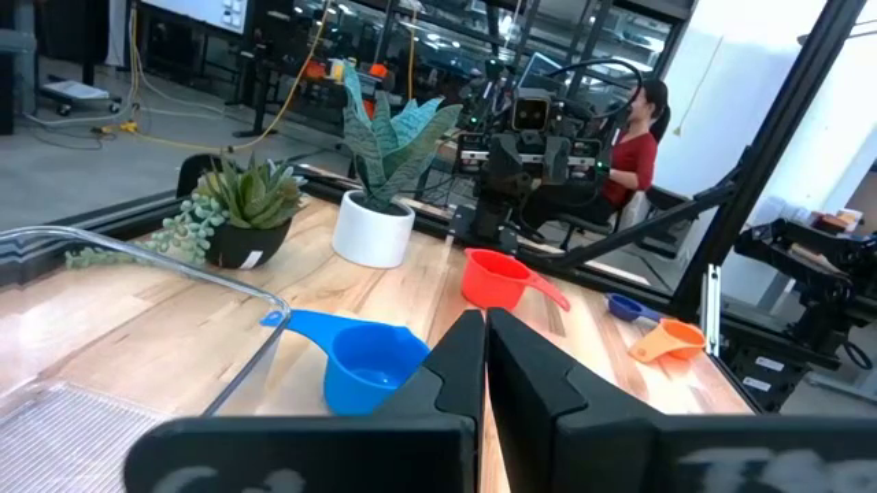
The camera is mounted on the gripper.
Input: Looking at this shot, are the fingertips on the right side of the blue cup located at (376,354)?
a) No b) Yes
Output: b
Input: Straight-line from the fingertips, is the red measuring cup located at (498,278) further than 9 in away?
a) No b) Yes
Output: b
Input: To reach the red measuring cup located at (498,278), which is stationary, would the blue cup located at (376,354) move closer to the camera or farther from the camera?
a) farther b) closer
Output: a
